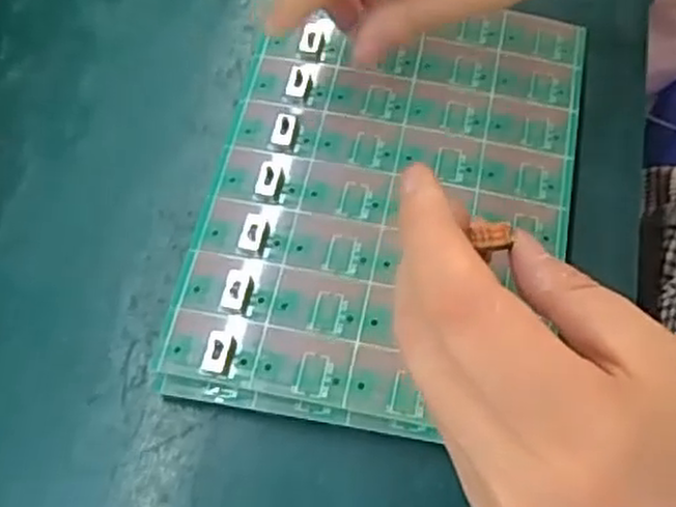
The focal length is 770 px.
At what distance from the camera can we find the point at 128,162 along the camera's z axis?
296 mm

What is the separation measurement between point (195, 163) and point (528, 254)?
142 millimetres

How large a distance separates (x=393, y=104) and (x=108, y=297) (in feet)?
0.41

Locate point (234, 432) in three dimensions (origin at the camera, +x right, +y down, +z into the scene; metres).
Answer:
(-0.033, 0.057, 0.255)

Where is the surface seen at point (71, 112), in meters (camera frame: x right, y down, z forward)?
(-0.103, -0.055, 0.303)

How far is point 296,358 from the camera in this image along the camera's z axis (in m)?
0.25

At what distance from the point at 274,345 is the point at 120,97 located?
12.4 cm

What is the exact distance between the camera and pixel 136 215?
28.9 cm

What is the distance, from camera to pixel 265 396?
24.8 cm

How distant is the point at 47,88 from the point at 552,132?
19.7 cm

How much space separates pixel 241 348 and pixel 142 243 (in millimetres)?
62

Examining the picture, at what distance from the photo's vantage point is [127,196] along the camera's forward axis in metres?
0.29

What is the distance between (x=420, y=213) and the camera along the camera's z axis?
17.4 cm

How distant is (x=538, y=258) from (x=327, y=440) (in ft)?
0.32

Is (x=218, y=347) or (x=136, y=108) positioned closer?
(x=218, y=347)

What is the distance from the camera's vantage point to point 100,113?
30.3 centimetres

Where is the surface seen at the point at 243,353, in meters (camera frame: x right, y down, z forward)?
(-0.030, 0.031, 0.251)

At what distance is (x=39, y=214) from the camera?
287mm

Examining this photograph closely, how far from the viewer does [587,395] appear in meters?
0.16

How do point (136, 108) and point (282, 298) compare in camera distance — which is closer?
point (282, 298)
